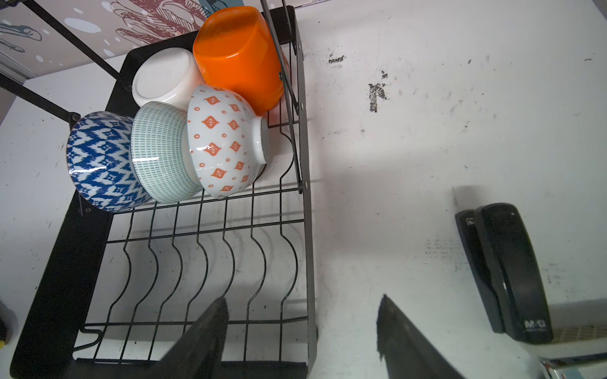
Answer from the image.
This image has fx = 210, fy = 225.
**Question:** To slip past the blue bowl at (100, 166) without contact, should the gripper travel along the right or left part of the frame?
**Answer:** Right.

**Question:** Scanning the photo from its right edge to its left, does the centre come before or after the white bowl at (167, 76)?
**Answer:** Before.

